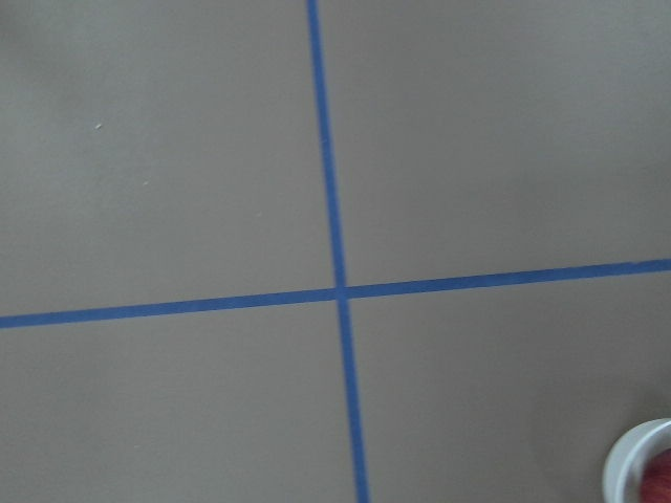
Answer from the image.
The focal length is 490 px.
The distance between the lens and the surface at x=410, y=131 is 16.3 inches.
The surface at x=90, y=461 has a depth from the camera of 15.6 inches.
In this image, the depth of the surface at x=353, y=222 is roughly 16.0 inches.
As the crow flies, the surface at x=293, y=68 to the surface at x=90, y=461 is 14.7 inches.
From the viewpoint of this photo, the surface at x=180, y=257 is 16.3 inches away.
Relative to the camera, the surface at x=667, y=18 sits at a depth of 16.2 inches.
